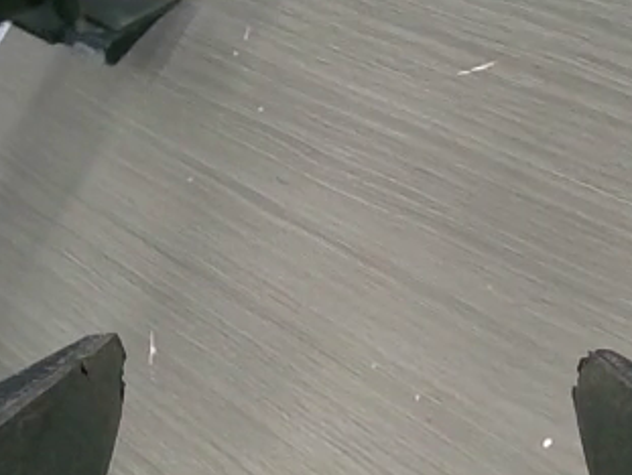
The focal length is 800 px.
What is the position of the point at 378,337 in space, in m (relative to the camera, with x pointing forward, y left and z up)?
(0.492, -0.040, -0.063)

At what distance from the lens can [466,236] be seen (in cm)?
48.6

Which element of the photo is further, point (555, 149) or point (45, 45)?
point (45, 45)

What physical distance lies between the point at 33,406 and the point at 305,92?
47.3 cm

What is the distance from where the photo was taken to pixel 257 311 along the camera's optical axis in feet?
1.76

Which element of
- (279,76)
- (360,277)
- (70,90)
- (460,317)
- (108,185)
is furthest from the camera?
(70,90)

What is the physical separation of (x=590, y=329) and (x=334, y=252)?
0.559 feet

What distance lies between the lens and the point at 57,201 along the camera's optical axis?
0.64 metres

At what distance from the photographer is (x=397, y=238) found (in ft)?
1.66

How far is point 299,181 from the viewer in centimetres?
54.9

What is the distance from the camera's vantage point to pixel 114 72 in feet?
2.15

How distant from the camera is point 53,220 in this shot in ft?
2.10

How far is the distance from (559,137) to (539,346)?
0.420ft

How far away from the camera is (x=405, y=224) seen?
0.51 m

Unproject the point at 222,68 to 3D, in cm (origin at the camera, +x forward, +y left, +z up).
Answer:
(60.6, 6.9, 12.7)

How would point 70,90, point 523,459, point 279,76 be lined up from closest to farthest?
point 523,459 < point 279,76 < point 70,90

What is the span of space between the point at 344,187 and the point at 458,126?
85 mm

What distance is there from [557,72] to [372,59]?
0.13 m

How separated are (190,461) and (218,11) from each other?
33.8 centimetres

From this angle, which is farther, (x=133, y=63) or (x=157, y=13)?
(x=133, y=63)

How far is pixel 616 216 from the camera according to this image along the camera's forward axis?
449 mm

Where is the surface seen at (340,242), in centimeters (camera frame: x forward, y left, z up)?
(52.2, -1.7, -0.4)

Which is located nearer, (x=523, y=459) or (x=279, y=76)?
(x=523, y=459)
